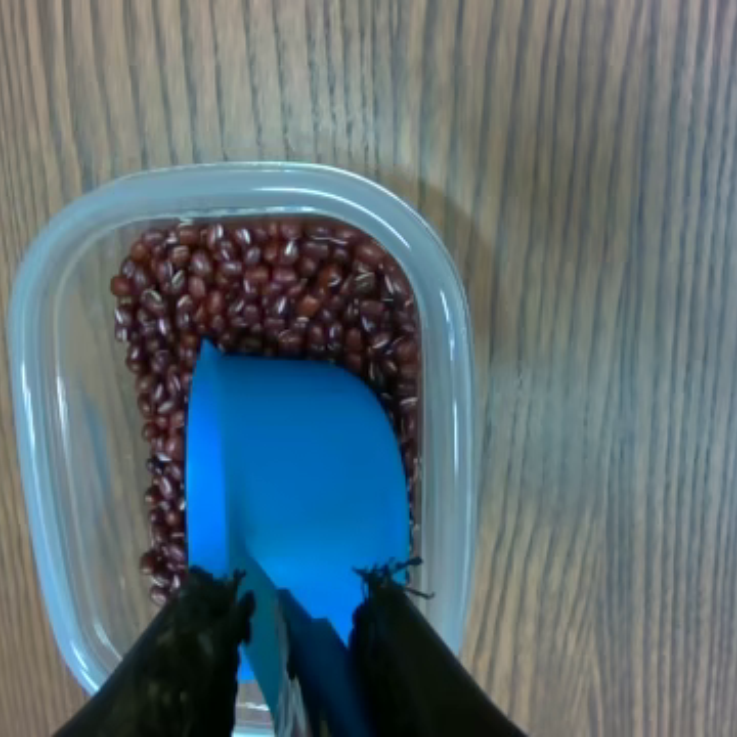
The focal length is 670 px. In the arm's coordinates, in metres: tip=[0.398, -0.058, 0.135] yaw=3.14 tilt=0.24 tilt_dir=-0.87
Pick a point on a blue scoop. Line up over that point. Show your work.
Blue scoop: at (295, 482)
Spot straight below the gripper: (347, 457)
Gap right in the picture ≈ -0.010 m
Gap up in the picture ≈ -0.004 m
Picture right, in the arm's axes = (cos(yaw), sin(yaw)) = (cos(3.14), sin(3.14)) = (-1.000, 0.002)
Picture up, in the arm's axes = (-sin(yaw), cos(yaw)) = (-0.002, -1.000)
Move = gap right × picture right + gap up × picture up = -0.010 × (-1.000, 0.002) + (-0.004) × (-0.002, -1.000) = (0.010, 0.004) m
Target = tip + move = (0.398, -0.058) + (0.010, 0.004) = (0.408, -0.054) m
Length of the move = √(0.010² + 0.004²) = 0.011 m
Lined up before the move (within 0.02 m)? 0.011 < 0.02, so yes
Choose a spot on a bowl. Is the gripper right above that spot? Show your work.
Bowl: at (87, 478)
Spot straight below the gripper: (347, 457)
Gap right in the picture ≈ -0.077 m
Gap up in the picture ≈ -0.022 m
Picture right, in the arm's axes = (cos(yaw), sin(yaw)) = (cos(3.14), sin(3.14)) = (-1.000, 0.002)
Picture up, in the arm's axes = (-sin(yaw), cos(yaw)) = (-0.002, -1.000)
Move = gap right × picture right + gap up × picture up = -0.077 × (-1.000, 0.002) + (-0.022) × (-0.002, -1.000) = (0.077, 0.022) m
Target = tip + move = (0.398, -0.058) + (0.077, 0.022) = (0.475, -0.036) m
Length of the move = √(0.077² + 0.022²) = 0.080 m
Lined up (within 0.02 m)? 0.080 ≥ 0.02, so no
